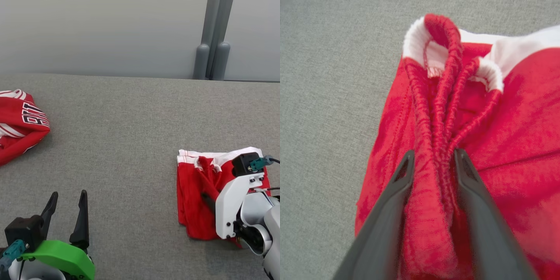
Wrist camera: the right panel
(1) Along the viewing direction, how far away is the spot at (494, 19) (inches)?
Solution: About 5.8in from the camera.
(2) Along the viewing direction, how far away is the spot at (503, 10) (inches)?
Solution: About 5.8in from the camera.
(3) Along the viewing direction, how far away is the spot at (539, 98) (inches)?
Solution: About 4.1in from the camera.
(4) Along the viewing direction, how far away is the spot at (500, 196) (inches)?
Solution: About 4.0in from the camera.
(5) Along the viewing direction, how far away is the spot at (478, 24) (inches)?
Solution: About 5.9in from the camera.
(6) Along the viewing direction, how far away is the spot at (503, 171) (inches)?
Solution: About 4.1in from the camera.
